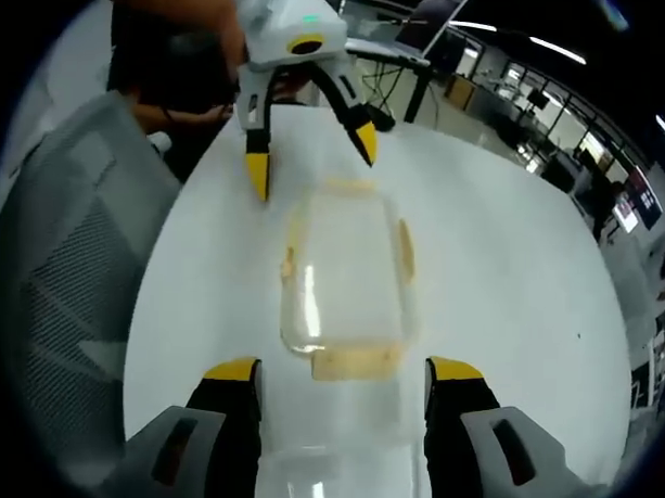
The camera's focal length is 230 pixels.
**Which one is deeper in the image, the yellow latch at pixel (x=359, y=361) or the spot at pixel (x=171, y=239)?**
the spot at pixel (x=171, y=239)

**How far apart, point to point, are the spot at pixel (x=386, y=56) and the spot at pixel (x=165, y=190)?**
49.2 centimetres

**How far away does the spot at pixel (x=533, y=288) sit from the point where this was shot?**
22.9 centimetres

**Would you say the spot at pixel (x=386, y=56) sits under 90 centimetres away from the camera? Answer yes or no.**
yes

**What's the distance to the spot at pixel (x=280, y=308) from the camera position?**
17.5 centimetres

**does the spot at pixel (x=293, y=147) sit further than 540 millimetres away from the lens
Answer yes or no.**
no

